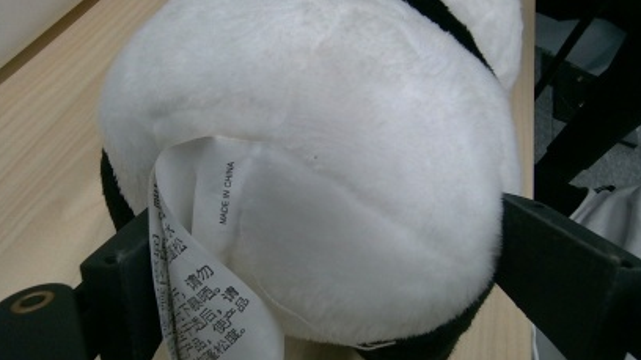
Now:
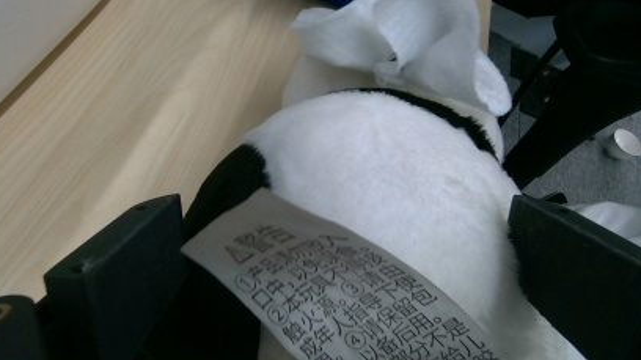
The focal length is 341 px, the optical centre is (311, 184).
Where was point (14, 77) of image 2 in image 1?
[48, 17]
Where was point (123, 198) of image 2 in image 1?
hidden
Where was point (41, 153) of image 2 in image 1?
[71, 94]
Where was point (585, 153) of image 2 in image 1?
[626, 161]
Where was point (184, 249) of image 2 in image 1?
on the gripper
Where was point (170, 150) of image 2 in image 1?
hidden
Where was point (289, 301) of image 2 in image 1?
moved
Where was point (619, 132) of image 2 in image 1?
out of view
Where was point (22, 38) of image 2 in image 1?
out of view
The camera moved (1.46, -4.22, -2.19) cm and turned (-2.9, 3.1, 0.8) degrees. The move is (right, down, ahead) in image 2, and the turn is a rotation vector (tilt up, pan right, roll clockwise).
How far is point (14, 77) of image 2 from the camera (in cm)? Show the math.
Match in image 1: (48, 17)
Lens distortion: small
With the camera's turn undone = (48, 17) rotated by (2.9, -3.1, -0.8) degrees = (7, -9)
Shift in y = -9 - 77 = -86 px
Pixels from centre = -9 - 184 = -193 px
Depth = (focal length · move down - pixels from centre · move ahead) / shift = (341 · (-4.22) - (-193) · (-2.19)) / (-86) = (-1439.02 - 422.67) / (-86) = -1861.69 / (-86) = 21.6 cm
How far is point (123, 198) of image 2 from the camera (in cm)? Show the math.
Match in image 1: hidden, so can't triangulate
Estimated depth ≈ 21.0 cm
